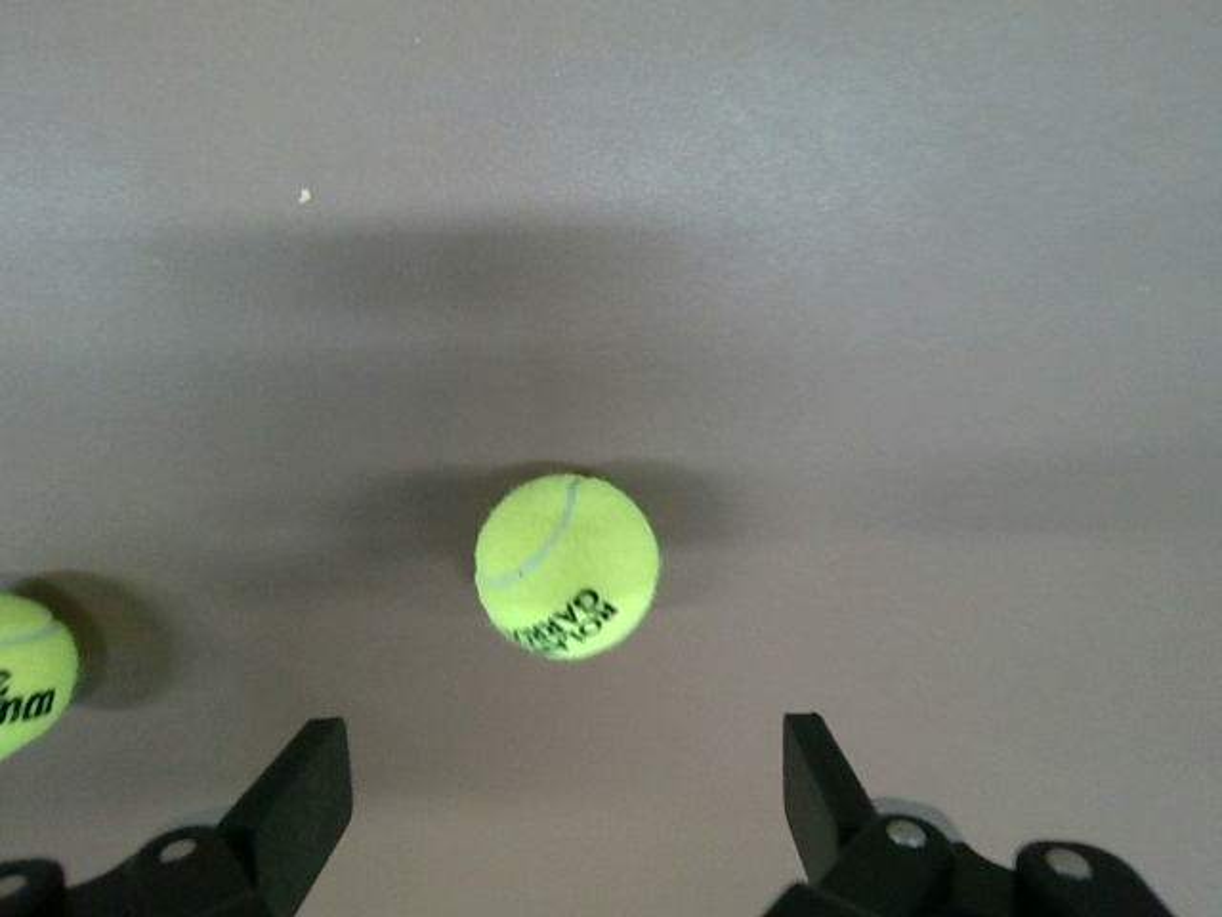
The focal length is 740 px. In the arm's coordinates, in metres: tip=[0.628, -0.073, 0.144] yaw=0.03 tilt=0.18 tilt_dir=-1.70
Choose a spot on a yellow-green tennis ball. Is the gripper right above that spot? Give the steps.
Yellow-green tennis ball: pixel (566, 549)
Spot straight below the gripper: (588, 561)
Gap right in the picture: about -0.008 m
Gap up in the picture: about 0.003 m
Picture right, in the arm's axes = (cos(yaw), sin(yaw)) = (cos(0.03), sin(0.03)) = (1.000, 0.030)
Picture up, in the arm's axes = (-sin(yaw), cos(yaw)) = (-0.030, 1.000)
Move = gap right * picture right + gap up * picture up = -0.008 * (1.000, 0.030) + 0.003 * (-0.030, 1.000) = (-0.008, 0.003) m
Goal = tip + move = (0.628, -0.073) + (-0.008, 0.003) = (0.620, -0.070) m
Length of the move = sqrt((-0.008)^2 + 0.003^2) = 0.009 m
Lined up (within 0.02 m)? 0.009 < 0.02, so yes
